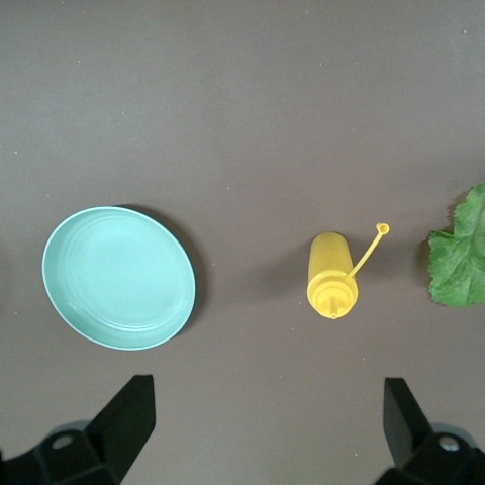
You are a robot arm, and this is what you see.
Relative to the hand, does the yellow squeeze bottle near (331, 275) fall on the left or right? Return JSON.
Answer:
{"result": "right"}
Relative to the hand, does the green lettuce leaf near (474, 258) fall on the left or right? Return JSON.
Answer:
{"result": "right"}
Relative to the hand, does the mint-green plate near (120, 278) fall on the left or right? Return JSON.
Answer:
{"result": "left"}
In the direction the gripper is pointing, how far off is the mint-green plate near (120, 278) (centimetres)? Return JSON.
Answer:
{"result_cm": 35.7}
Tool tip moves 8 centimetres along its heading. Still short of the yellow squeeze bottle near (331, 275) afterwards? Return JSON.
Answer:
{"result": true}
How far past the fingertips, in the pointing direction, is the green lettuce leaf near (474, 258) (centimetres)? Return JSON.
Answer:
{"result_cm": 32.0}
